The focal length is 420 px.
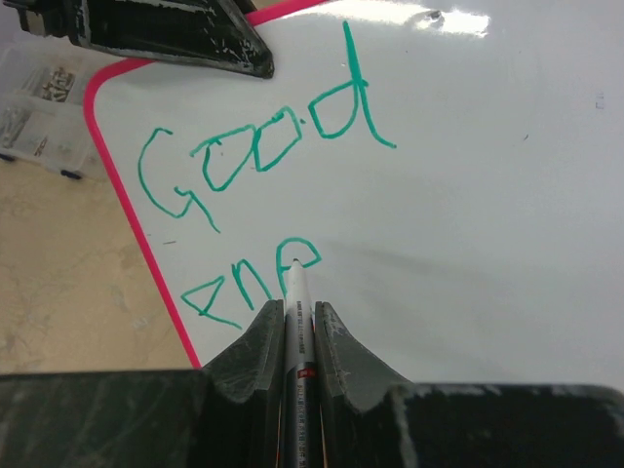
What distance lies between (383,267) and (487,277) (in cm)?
5.4

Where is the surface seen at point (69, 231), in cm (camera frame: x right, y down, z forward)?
(-26.1, -0.3, 44.8)

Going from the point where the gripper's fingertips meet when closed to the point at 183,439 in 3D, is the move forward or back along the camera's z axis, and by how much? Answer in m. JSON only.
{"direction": "back", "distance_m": 0.110}

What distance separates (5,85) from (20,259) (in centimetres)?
22.0

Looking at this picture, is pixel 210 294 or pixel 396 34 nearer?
pixel 396 34

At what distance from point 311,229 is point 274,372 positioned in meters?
0.145

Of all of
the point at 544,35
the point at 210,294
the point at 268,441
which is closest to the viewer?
the point at 268,441

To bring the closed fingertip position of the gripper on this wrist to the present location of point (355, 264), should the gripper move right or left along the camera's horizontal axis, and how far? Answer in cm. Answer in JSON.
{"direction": "right", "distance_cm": 2.8}

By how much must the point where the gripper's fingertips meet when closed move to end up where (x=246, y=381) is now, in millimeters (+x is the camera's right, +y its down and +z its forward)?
(-8, -1, -71)

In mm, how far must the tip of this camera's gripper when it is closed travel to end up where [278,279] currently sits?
96

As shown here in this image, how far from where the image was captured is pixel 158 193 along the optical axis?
0.233m

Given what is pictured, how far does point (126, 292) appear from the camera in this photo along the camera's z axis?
1.329ft

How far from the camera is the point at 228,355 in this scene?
0.303 ft

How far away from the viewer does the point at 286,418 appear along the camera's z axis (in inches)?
3.90

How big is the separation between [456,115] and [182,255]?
16.6cm

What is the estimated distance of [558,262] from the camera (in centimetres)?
21.3

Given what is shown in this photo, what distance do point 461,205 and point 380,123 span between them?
58mm

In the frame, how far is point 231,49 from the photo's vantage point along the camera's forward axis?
7.62 inches

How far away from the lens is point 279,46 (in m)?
0.197

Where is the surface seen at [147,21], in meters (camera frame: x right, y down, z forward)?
(-0.073, -0.095, 0.188)

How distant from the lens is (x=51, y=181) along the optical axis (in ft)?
1.561

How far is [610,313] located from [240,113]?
0.698 ft

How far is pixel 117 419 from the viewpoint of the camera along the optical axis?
0.032 m

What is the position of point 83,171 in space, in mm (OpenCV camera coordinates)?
(-243, -67, 444)

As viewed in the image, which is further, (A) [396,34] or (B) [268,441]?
(A) [396,34]

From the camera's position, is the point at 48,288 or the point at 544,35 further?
the point at 48,288

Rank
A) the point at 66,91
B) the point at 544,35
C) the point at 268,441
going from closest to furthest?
the point at 268,441 → the point at 544,35 → the point at 66,91
